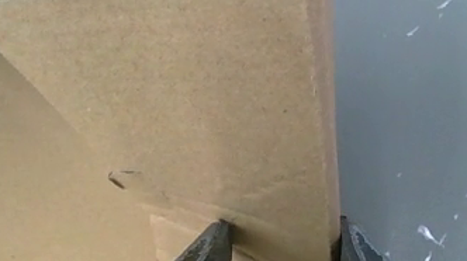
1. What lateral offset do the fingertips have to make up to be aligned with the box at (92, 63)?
Left 0.038 m
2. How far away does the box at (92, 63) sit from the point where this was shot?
Roughly 0.112 m
